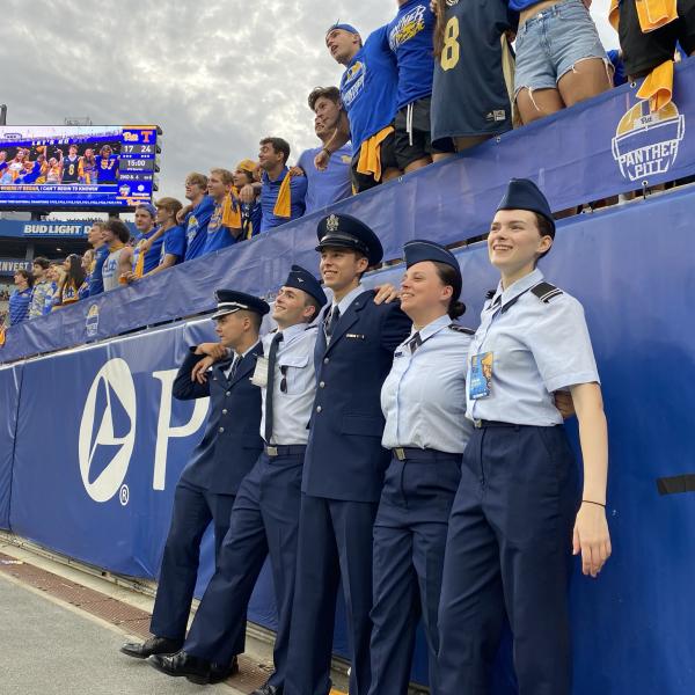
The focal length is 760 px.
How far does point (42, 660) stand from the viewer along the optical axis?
336cm

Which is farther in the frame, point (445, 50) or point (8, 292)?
point (8, 292)

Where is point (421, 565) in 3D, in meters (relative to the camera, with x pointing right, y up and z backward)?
(0.23, -0.67, -2.35)

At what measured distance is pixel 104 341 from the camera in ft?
20.9

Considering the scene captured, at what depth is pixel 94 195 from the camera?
28.6 metres

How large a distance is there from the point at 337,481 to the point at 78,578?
3.71 metres

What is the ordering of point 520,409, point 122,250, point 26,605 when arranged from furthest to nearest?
point 122,250, point 26,605, point 520,409

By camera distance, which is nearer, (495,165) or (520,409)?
(520,409)

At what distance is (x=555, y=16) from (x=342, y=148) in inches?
84.5

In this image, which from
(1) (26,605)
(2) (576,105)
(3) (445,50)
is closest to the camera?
(2) (576,105)

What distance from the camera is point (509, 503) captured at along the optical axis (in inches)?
79.1

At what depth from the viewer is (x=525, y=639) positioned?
77.1 inches

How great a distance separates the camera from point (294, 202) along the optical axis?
520 cm

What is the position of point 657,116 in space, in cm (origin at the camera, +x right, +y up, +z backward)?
(93, 69, -228)

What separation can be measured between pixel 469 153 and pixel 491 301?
86cm

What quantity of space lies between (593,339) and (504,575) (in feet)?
2.73

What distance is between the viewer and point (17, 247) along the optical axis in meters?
36.3

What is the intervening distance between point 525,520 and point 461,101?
1717mm

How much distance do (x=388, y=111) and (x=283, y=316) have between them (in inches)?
50.2

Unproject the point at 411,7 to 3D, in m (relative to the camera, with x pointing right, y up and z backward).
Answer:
(0.31, 1.66, -3.72)

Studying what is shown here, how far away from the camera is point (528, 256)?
2256 millimetres

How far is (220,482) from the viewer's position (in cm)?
343

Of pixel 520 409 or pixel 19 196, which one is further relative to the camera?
pixel 19 196
